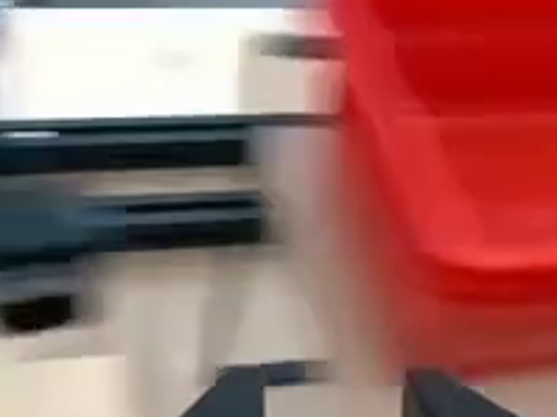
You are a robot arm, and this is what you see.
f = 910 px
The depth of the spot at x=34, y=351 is 0.378 metres.
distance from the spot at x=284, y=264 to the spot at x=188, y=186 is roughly 0.060 metres
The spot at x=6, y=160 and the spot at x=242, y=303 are 0.126 metres apart.
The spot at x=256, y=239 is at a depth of 0.437 metres.
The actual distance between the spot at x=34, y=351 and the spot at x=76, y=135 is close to 0.108 metres.
